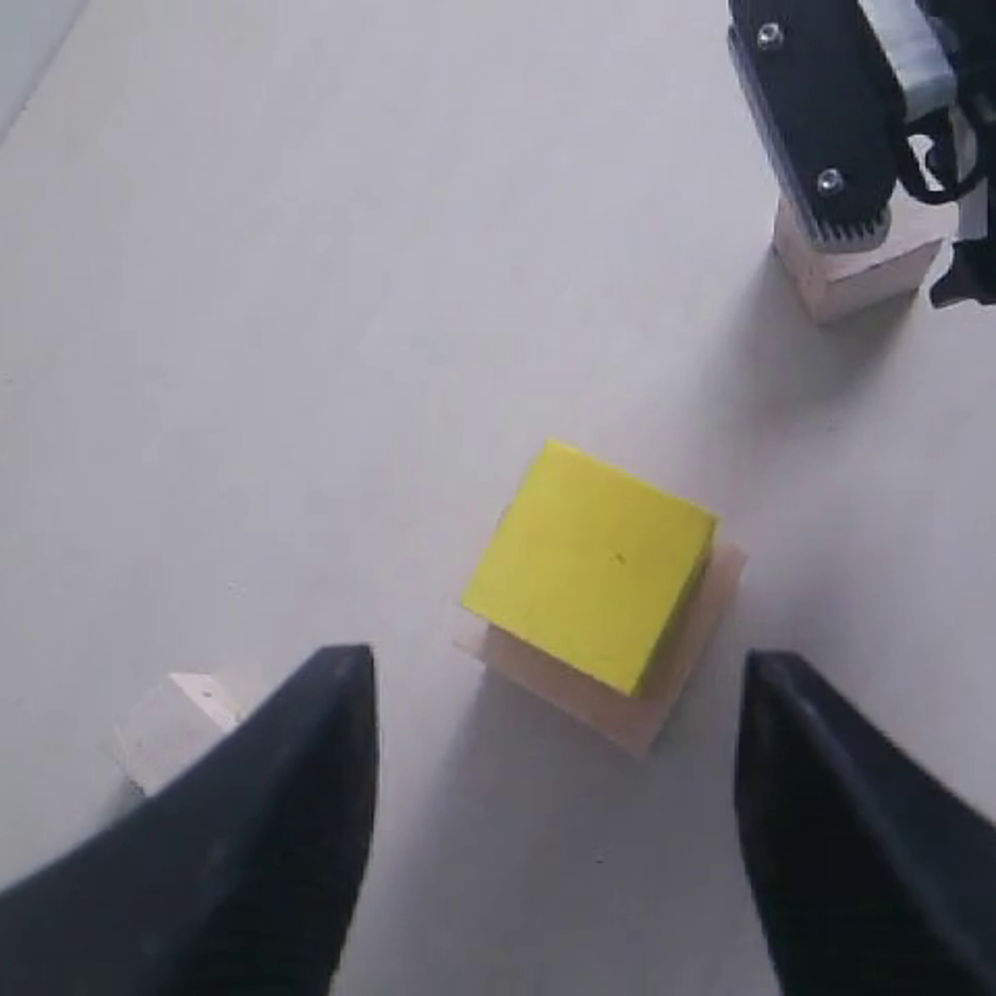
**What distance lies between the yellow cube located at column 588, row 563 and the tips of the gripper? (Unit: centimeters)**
about 19 cm

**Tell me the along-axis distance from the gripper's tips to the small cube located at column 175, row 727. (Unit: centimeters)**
about 25 cm

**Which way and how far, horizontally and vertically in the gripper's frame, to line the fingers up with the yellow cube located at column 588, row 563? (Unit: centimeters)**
right by 1 cm; down by 7 cm

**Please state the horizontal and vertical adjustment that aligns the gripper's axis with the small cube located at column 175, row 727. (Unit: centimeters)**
left by 16 cm; down by 18 cm

